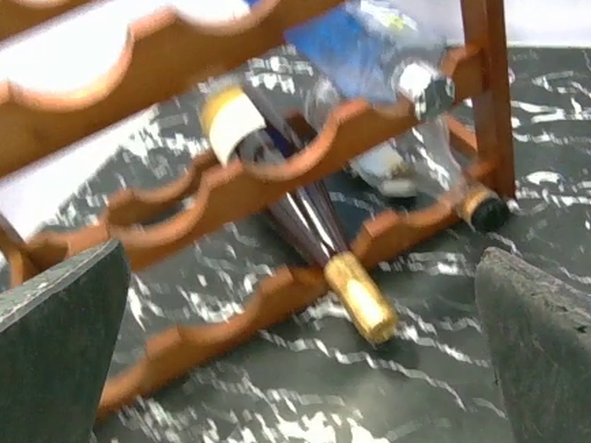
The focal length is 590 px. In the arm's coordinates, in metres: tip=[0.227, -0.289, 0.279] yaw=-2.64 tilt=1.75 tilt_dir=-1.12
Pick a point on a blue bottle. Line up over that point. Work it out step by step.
Blue bottle: pixel (379, 55)
Where the gripper would land: below the image
Error right in the image ~ 0.032 m
Error up in the image ~ 0.266 m
Image right, in the arm's axes = (cos(yaw), sin(yaw)) = (cos(-2.64), sin(-2.64)) = (-0.877, -0.481)
Image up, in the arm's axes = (-sin(yaw), cos(yaw)) = (0.481, -0.877)
Move = error right * image right + error up * image up = 0.032 * (-0.877, -0.481) + 0.266 * (0.481, -0.877) = (0.100, -0.249) m
Target = tip + move = (0.227, -0.289) + (0.100, -0.249) = (0.327, -0.538) m
Length of the move = sqrt(0.100**2 + (-0.249)**2) = 0.268 m
Lined up to begin with (within 0.02 m)? 0.268 >= 0.02, so no
